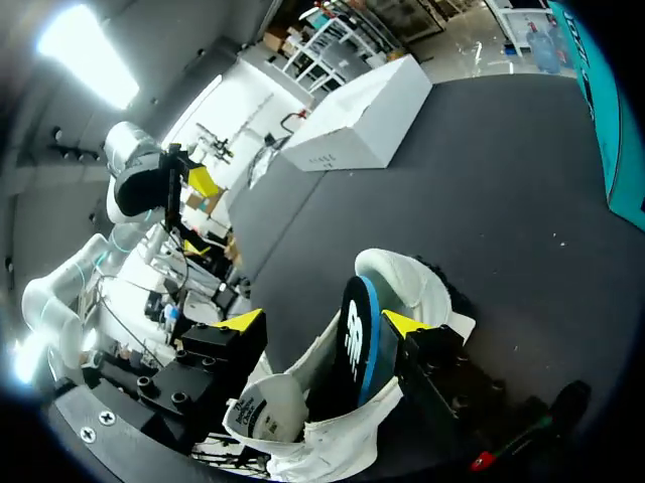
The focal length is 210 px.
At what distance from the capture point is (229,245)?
13.131ft

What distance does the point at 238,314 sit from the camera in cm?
172.7

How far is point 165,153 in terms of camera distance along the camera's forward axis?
0.706 ft

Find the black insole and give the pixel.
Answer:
[356, 337]

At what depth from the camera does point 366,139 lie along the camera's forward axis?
1.065 feet

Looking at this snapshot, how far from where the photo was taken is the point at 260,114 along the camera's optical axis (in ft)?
13.45

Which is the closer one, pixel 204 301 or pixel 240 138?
pixel 204 301

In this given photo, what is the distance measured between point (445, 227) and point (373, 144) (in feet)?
0.64

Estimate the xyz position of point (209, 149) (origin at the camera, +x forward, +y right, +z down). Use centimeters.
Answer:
(139.3, -89.8, -68.6)

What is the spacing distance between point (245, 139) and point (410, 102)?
4439 millimetres

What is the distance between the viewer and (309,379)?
0.14m

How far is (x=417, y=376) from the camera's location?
2.39 inches

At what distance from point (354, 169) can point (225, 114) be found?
477.4 centimetres

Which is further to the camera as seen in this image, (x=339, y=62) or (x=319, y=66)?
(x=319, y=66)

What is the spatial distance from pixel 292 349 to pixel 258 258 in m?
0.34

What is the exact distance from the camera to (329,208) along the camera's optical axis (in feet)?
1.42

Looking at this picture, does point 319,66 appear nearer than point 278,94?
Yes

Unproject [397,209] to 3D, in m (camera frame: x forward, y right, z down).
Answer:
(0.292, 0.105, -0.039)
